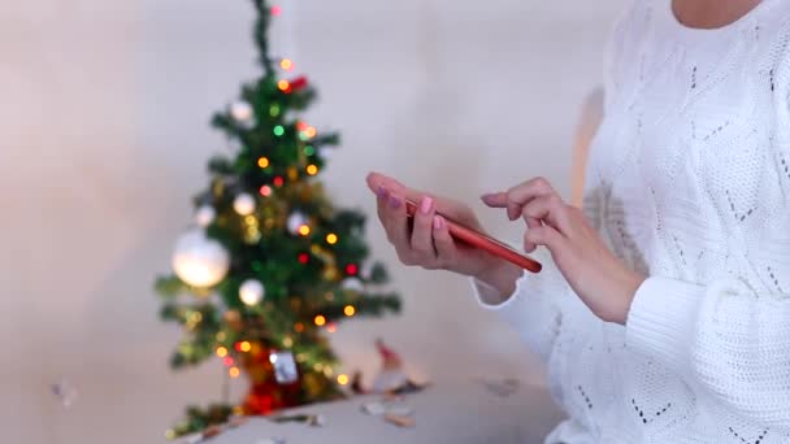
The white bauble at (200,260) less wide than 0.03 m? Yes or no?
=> no
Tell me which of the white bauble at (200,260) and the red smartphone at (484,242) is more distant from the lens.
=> the white bauble
